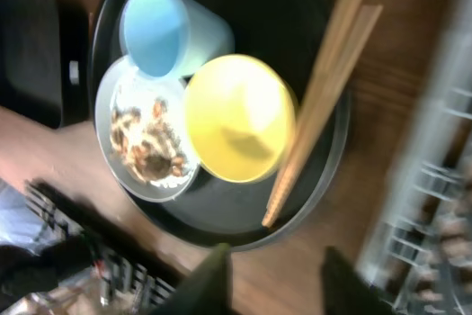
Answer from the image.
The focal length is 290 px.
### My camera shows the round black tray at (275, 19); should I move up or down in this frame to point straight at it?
up

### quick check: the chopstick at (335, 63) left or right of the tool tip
right

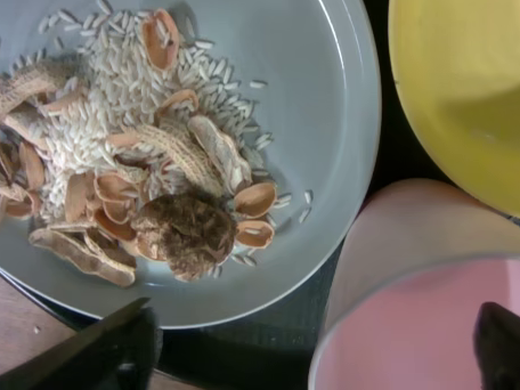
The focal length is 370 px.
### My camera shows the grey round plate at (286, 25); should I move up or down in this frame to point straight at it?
up

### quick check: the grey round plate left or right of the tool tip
left

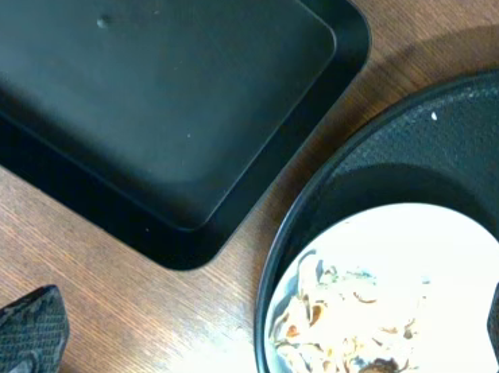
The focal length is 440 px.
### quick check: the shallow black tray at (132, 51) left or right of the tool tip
left

